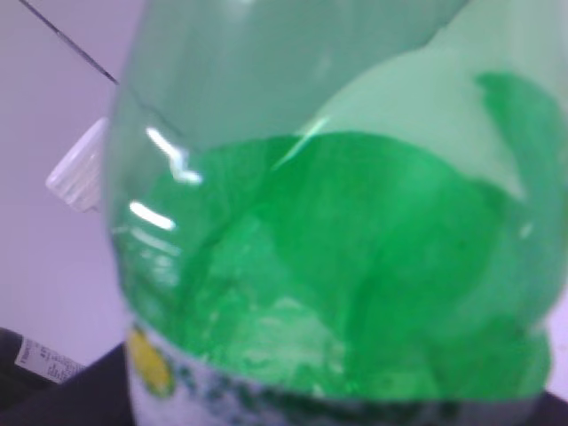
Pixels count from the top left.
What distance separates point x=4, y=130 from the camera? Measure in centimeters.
Point x=4, y=130 sits about 37.0cm away.
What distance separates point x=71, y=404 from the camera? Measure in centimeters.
Point x=71, y=404 sits about 6.6cm away.
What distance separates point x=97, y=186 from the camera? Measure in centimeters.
Point x=97, y=186 sits about 18.5cm away.
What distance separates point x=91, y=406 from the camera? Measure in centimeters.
Point x=91, y=406 sits about 6.5cm away.
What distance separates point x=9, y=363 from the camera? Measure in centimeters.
Point x=9, y=363 sits about 23.4cm away.
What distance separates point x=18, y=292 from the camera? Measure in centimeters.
Point x=18, y=292 sits about 42.2cm away.
